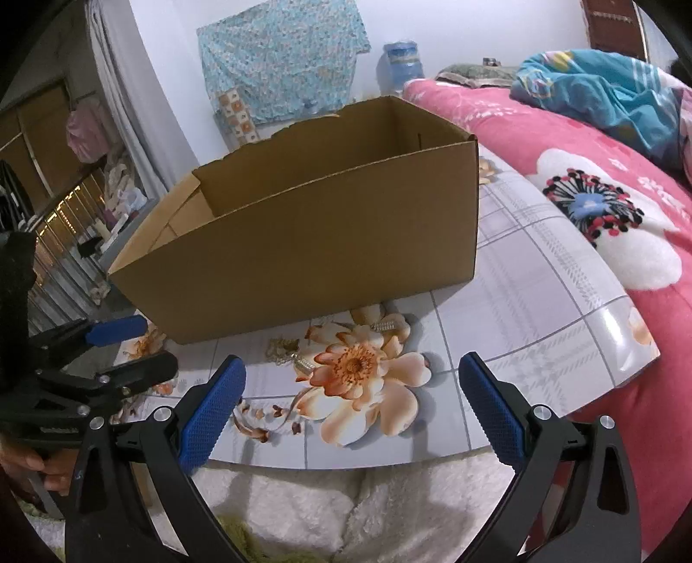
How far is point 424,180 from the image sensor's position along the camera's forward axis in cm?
13.3

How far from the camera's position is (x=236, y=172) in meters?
0.323

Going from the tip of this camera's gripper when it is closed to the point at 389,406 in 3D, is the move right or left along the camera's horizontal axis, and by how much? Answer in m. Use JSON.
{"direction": "right", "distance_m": 0.021}

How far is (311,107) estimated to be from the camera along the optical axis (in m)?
1.746

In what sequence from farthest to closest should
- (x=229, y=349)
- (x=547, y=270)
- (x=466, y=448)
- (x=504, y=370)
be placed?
1. (x=229, y=349)
2. (x=547, y=270)
3. (x=504, y=370)
4. (x=466, y=448)

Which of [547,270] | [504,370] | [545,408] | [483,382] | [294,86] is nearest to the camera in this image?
[545,408]

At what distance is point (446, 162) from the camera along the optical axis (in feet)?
0.410

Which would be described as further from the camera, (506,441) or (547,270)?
(547,270)

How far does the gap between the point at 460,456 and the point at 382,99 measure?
363 mm

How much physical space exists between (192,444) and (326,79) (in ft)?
7.548

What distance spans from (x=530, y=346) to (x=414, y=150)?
21.6cm

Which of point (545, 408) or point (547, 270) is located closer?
point (545, 408)

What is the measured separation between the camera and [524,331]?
0.153 m

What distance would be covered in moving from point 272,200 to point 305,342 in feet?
0.384

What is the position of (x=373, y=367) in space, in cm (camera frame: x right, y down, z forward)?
(1.3, 5.7, 17.6)

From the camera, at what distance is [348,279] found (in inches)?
7.34

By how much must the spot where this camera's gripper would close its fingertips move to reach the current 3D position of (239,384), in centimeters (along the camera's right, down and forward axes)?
(-4.9, 0.5, -3.1)

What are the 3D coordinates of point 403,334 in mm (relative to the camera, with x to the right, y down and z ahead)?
(36, 35, 187)

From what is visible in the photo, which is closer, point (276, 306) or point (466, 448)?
point (466, 448)

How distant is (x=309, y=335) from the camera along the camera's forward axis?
0.687 ft

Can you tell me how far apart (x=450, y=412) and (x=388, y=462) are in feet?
0.157

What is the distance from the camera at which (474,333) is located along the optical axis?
0.169 m

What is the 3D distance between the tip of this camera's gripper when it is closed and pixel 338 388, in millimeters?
57

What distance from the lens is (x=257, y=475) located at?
0.141 metres

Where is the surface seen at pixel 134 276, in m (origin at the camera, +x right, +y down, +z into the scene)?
(-0.180, -0.007, 0.163)

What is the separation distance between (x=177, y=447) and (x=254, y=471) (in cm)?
12.7

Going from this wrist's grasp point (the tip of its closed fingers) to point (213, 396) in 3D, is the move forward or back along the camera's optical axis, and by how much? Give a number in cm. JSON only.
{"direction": "back", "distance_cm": 5.4}
